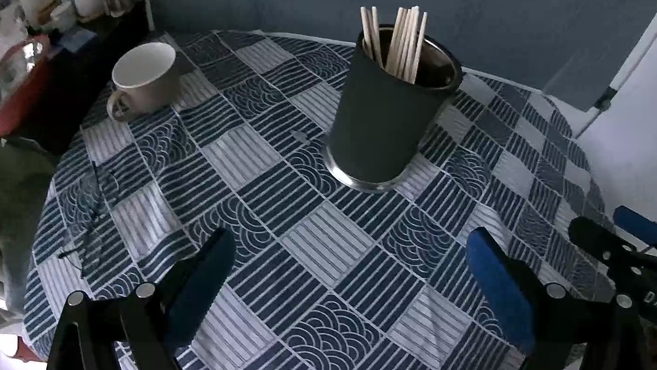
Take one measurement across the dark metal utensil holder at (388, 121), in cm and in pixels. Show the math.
True size ≈ 9.4 cm
Edge pixels: (341, 97), (430, 124)
Apparent size = √((430 - 341)² + (124 - 97)²) = 93 px
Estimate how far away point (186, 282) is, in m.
0.07
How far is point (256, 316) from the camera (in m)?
0.23
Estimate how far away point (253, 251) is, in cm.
27.3
